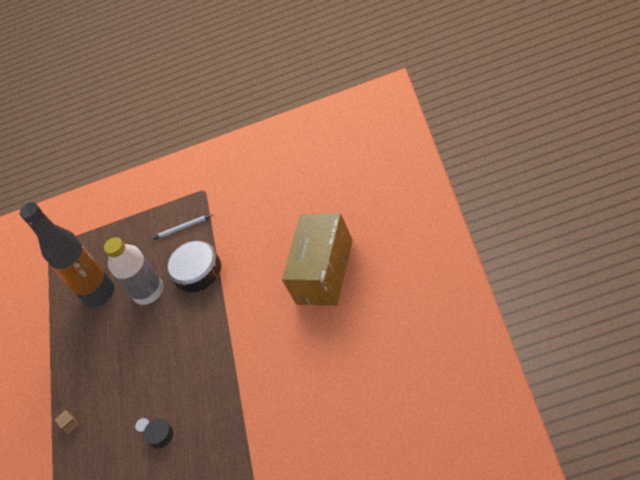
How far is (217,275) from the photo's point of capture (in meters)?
1.615

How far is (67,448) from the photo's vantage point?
59.45 inches

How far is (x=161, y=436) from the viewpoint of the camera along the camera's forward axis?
1.452 m

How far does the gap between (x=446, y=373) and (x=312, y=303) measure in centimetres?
24.8

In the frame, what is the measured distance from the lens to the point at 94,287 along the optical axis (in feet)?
5.339

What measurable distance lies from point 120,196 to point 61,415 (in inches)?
17.65

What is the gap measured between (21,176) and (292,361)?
187.4 centimetres

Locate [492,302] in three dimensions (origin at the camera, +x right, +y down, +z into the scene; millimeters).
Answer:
(250, 91, 1444)

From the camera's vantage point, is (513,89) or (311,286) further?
(513,89)

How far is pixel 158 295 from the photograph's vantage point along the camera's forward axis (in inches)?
64.31

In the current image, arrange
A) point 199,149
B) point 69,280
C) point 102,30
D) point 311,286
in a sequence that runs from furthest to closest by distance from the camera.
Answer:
point 102,30 > point 199,149 > point 69,280 > point 311,286

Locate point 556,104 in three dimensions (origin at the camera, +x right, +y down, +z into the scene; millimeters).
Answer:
(624, -357, 2629)

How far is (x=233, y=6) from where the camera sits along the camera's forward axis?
3288 mm

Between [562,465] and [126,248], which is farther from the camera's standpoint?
[562,465]

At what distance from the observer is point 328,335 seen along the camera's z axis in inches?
58.80

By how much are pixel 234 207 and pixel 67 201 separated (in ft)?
1.136

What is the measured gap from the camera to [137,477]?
1.444m
